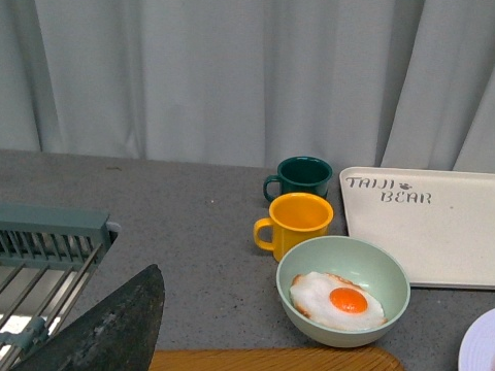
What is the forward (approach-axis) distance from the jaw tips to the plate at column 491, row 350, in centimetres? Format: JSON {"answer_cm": 18.6}
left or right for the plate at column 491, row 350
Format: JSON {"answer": "right"}
